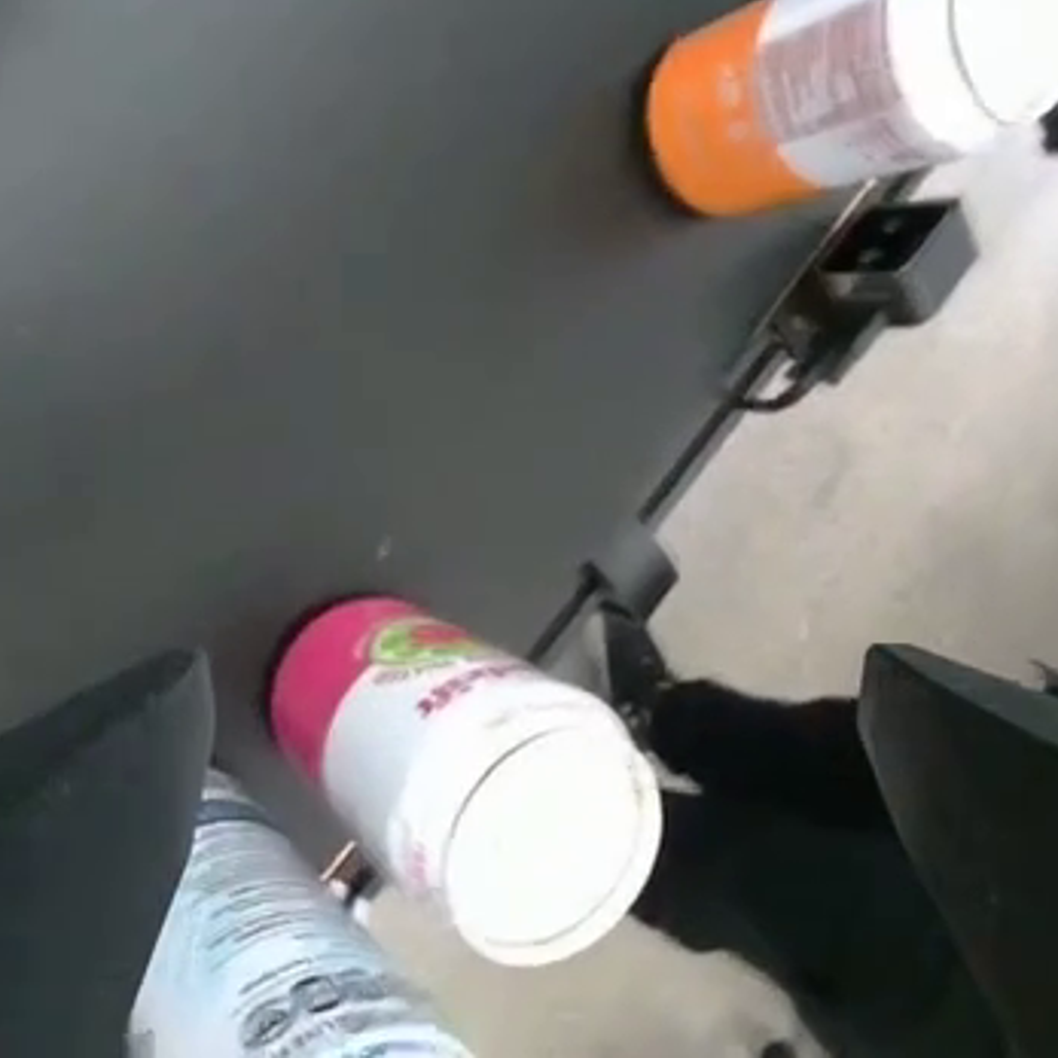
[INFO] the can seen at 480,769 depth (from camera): 21.5cm.
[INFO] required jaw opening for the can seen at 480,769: 6.0cm.
